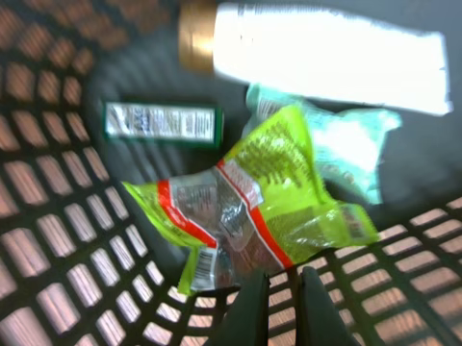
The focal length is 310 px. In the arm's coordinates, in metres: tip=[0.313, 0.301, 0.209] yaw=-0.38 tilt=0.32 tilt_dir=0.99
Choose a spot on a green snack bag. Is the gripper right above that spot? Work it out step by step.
Green snack bag: pixel (252, 211)
Going straight down, the gripper lands at: (264, 190)
Error right in the image ≈ -0.009 m
Error up in the image ≈ -0.017 m
Image right, in the arm's axes = (cos(yaw), sin(yaw)) = (cos(-0.38), sin(-0.38)) = (0.929, -0.371)
Image up, in the arm's axes = (-sin(yaw), cos(yaw)) = (0.371, 0.929)
Move = error right · image right + error up · image up = -0.009 · (0.929, -0.371) + (-0.017) · (0.371, 0.929) = (-0.015, -0.012) m
New position = tip + move = (0.313, 0.301) + (-0.015, -0.012) = (0.298, 0.289) m
Length of the move = √((-0.015)² + (-0.012)²) = 0.019 m
Lined up (within 0.02 m)? 0.019 < 0.02, so yes
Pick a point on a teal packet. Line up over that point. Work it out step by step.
Teal packet: pixel (348, 133)
Going straight down, the gripper lands at: (264, 190)
Error right in the image ≈ 0.065 m
Error up in the image ≈ 0.044 m
Image right, in the arm's axes = (cos(yaw), sin(yaw)) = (cos(-0.38), sin(-0.38)) = (0.929, -0.371)
Image up, in the arm's axes = (-sin(yaw), cos(yaw)) = (0.371, 0.929)
Move = error right · image right + error up · image up = 0.065 · (0.929, -0.371) + 0.044 · (0.371, 0.929) = (0.077, 0.017) m
New position = tip + move = (0.313, 0.301) + (0.077, 0.017) = (0.390, 0.318) m
Length of the move = √(0.077² + 0.017²) = 0.079 m
Lined up before moving (within 0.02 m)? 0.079 ≥ 0.02, so no
